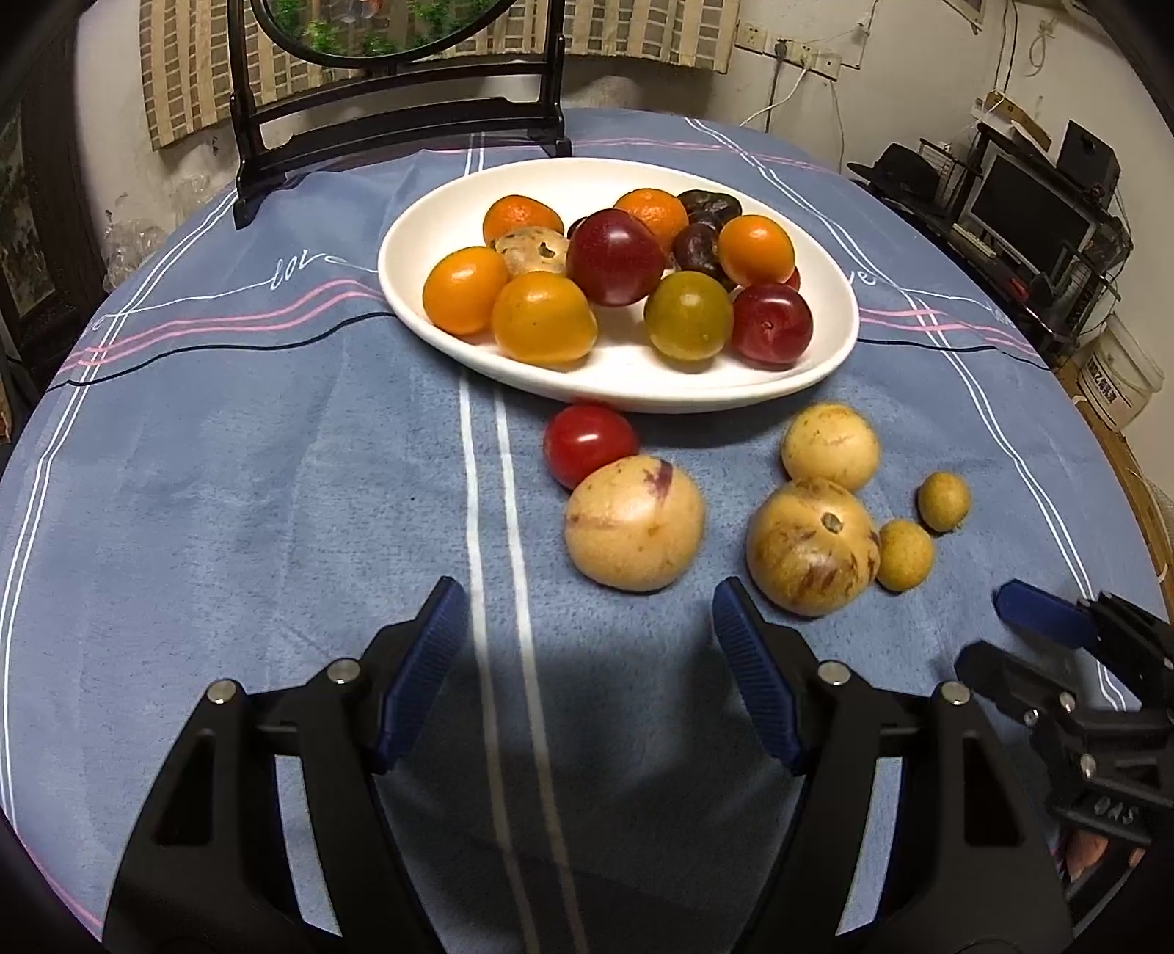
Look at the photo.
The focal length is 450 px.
- Someone wants to drag the tan purple-streaked round fruit near (x=635, y=523) to the white oval plate near (x=441, y=221). Do they drag it right or left in the picture?
- left
- Is the measured width of the tan purple-streaked round fruit near (x=635, y=523) below 2.2 centimetres? Answer yes or no.
- no
- Relative to where the white oval plate near (x=441, y=221) is, is the tan purple-streaked round fruit near (x=635, y=523) farther from the lens or closer to it?
- closer
